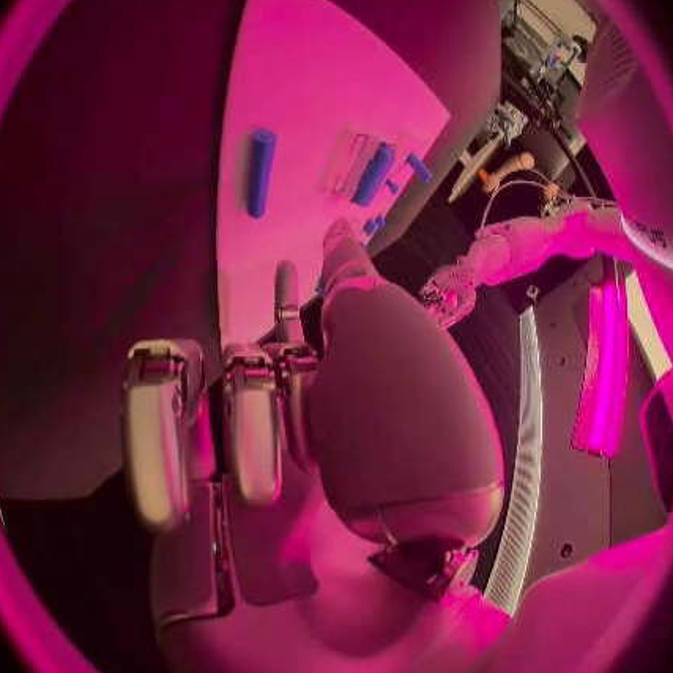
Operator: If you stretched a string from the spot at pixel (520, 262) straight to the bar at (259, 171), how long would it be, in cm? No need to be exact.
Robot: Around 53 centimeters.
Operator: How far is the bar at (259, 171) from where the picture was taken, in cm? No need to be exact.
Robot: 11 centimeters, roughly.
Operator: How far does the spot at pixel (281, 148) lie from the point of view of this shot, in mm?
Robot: Somewhere near 124 millimeters.
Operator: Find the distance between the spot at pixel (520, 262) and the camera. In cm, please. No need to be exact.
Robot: 36 centimeters from the camera.
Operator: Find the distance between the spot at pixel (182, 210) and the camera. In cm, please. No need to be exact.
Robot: The spot at pixel (182, 210) sits about 10 centimeters away.
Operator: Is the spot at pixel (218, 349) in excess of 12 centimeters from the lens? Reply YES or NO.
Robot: YES
